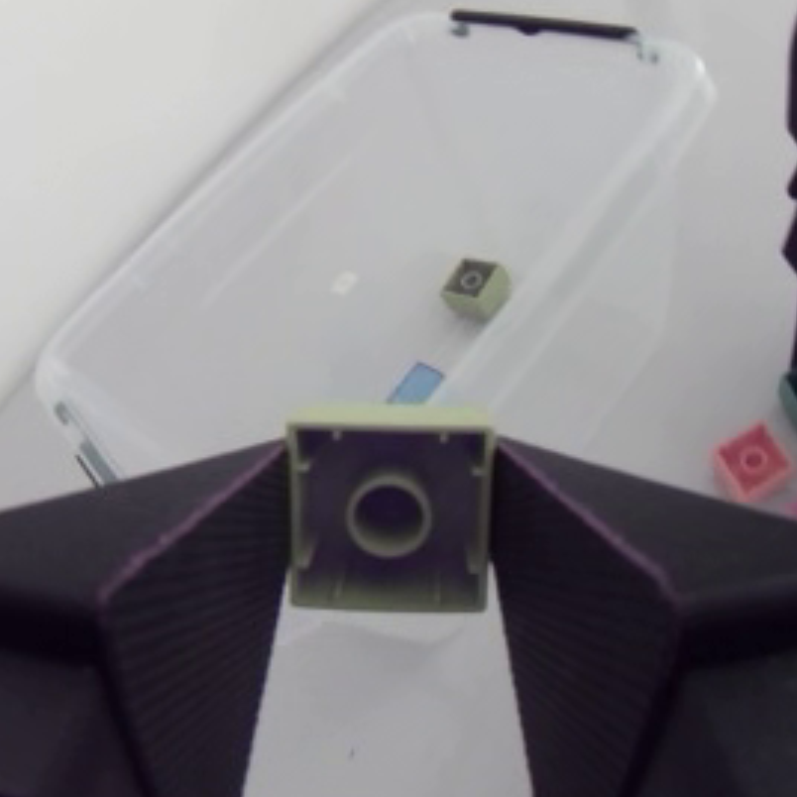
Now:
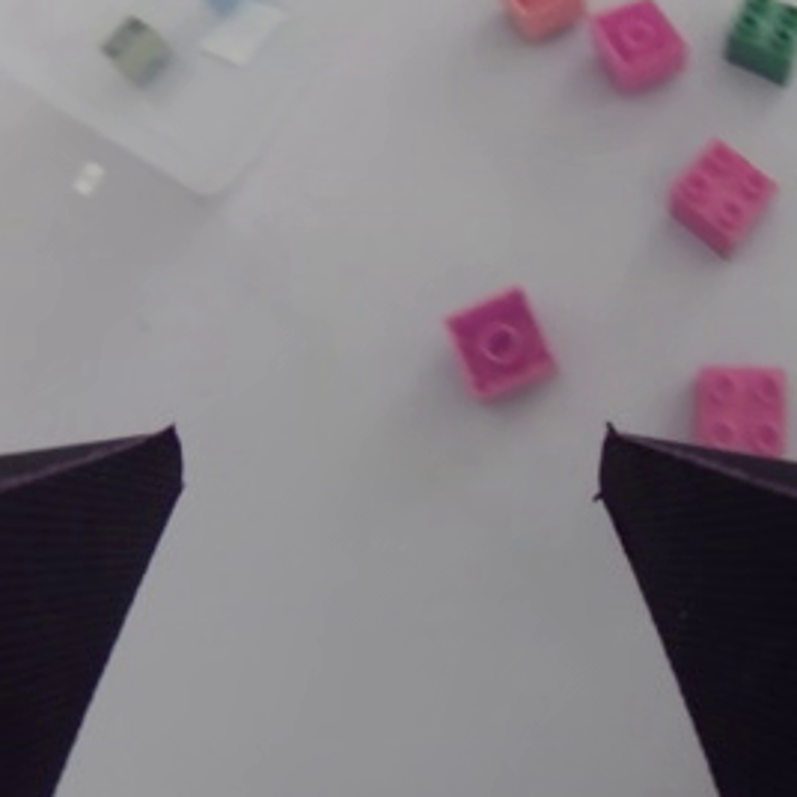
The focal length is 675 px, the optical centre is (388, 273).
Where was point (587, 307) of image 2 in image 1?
hidden
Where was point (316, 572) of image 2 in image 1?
out of view
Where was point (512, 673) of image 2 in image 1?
out of view
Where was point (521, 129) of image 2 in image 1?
hidden
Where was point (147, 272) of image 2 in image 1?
[354, 706]
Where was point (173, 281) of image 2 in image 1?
[386, 720]
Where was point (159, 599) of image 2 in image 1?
out of view
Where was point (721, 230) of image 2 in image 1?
out of view
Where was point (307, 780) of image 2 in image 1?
out of view
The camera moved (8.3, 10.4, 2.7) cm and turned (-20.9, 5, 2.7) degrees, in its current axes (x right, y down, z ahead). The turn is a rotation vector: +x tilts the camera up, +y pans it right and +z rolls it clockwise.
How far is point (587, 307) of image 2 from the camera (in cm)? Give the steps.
Match in image 1: hidden, so can't triangulate
Depth by eye: about 25.0 cm
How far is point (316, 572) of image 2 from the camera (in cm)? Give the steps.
Match in image 1: out of view, so can't triangulate
Depth by eye: about 24.7 cm
